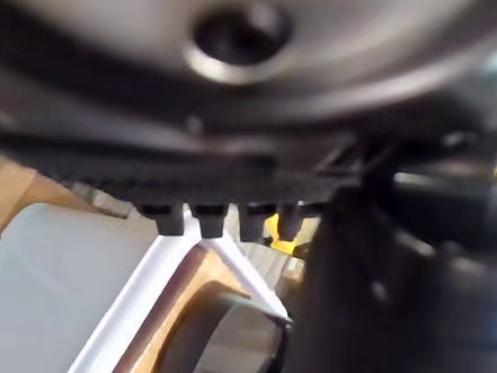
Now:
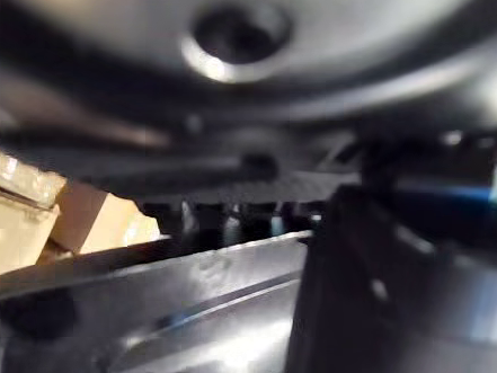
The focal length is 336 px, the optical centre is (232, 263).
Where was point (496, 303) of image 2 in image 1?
moved
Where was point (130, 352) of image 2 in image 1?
out of view
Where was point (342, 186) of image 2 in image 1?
on the gripper
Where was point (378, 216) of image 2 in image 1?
on the gripper
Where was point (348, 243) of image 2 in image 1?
on the gripper
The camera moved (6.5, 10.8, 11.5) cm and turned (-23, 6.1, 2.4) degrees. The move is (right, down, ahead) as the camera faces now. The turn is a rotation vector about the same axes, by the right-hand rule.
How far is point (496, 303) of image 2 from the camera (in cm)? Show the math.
Same point in image 1: it moved, so can't triangulate
Depth ≈ 4.2 cm
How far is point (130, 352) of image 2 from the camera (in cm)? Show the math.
Same point in image 1: out of view, so can't triangulate
Depth ≈ 12.3 cm
